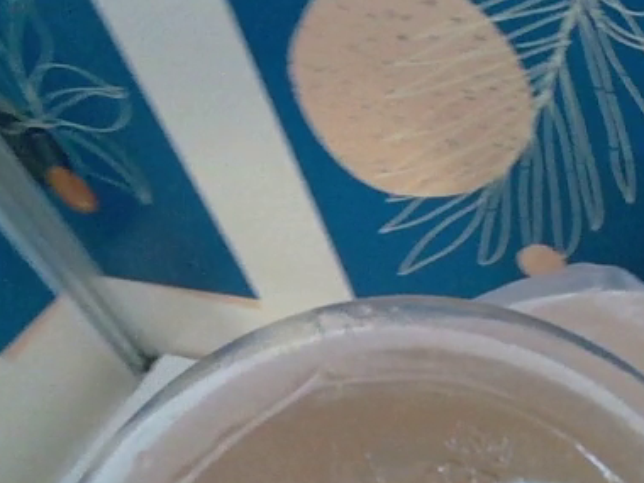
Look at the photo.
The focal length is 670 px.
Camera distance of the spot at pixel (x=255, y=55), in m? About 0.487 m from the camera.
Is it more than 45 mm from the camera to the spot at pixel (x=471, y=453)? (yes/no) Yes.
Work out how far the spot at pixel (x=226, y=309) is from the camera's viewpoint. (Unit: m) Close to 0.754 m.
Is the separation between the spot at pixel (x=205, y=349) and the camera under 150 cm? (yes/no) Yes.
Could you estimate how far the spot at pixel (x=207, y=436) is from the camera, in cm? It's 7.5 cm away.
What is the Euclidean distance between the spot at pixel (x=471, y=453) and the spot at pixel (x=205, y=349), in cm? Somewhere around 80.1 cm.
